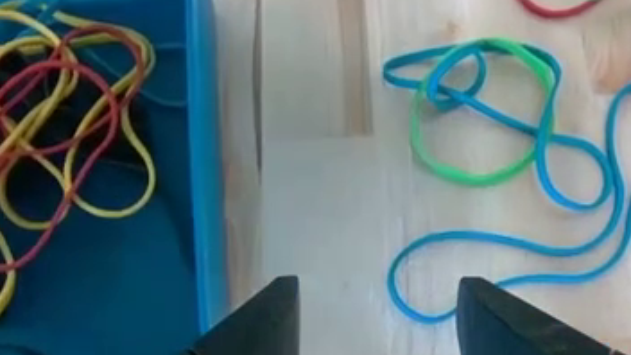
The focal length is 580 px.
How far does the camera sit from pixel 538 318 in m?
0.085

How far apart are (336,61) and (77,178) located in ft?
0.357

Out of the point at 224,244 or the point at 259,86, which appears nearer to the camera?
the point at 224,244

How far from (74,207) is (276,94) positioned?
0.292 ft

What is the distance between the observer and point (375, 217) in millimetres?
215

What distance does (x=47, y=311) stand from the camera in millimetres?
208

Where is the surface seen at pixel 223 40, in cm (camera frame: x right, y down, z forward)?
(-3.8, -5.7, 24.5)

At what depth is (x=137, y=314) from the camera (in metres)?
0.206

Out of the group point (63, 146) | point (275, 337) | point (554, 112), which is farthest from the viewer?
point (554, 112)

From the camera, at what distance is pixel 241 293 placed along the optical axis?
8.22 inches

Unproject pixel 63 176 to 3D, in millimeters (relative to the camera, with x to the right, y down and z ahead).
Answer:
(-85, 0, 198)

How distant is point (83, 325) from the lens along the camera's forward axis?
0.206 metres

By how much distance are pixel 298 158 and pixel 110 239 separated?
0.076 metres

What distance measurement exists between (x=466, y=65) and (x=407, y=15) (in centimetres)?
3.3

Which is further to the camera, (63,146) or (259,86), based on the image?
(259,86)

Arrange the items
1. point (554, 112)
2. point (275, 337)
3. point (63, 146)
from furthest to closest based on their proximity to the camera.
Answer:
1. point (554, 112)
2. point (63, 146)
3. point (275, 337)

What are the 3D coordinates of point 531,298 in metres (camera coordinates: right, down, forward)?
(0.077, 0.043, 0.202)

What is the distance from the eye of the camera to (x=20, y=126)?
0.647 feet

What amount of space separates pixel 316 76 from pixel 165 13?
0.069 meters

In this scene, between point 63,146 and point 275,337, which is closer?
point 275,337

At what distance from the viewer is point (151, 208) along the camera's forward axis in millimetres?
219

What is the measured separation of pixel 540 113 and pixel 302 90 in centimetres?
9.4

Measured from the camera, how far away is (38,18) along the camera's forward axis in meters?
0.235
